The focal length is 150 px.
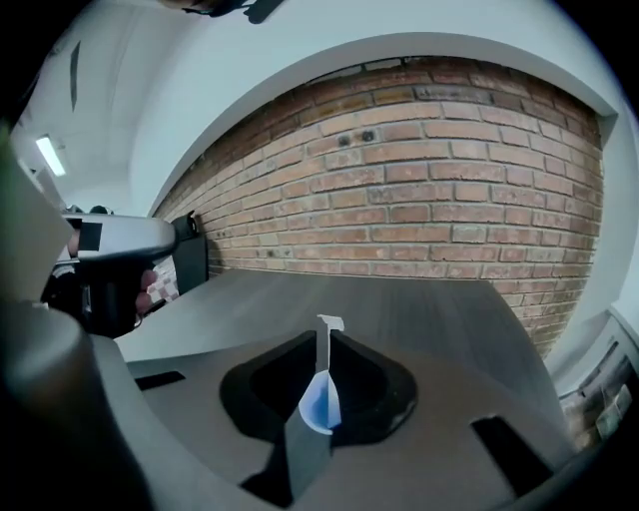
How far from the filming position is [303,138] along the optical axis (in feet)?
1.337

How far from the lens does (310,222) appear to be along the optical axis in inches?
19.90

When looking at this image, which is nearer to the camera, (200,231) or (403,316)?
(403,316)

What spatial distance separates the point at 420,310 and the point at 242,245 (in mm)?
759

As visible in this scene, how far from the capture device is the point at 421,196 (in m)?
0.341

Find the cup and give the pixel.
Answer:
(319,404)

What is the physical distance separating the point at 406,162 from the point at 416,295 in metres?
0.355

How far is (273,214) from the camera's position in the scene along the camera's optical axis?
0.558 m

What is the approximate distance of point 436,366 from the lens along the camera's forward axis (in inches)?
7.08

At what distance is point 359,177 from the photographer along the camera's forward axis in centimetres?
39.1

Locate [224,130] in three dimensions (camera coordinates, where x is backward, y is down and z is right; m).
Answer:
(-0.445, -0.511, -0.386)

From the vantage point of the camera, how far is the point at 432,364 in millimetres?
185

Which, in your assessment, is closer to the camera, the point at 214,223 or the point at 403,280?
the point at 403,280

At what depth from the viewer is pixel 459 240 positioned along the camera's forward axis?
0.331 meters

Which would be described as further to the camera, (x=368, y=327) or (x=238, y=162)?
(x=238, y=162)

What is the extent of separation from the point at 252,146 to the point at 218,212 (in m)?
0.401

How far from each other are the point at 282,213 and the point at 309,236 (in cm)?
13.6

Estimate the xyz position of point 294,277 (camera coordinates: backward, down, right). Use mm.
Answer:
(-573, 85, -98)
